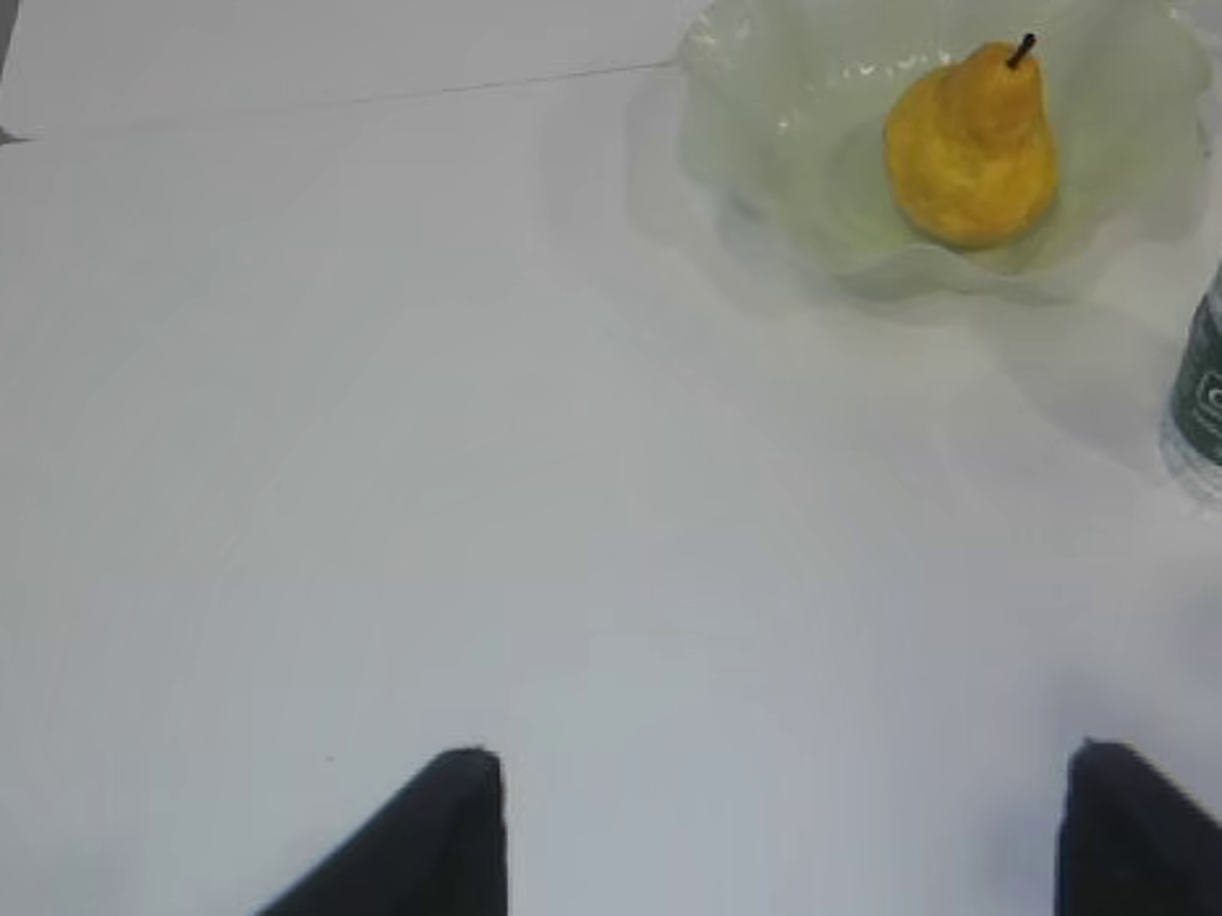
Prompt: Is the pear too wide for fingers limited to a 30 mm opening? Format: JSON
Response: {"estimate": true}

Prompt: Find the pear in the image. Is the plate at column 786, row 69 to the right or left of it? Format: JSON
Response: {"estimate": "left"}

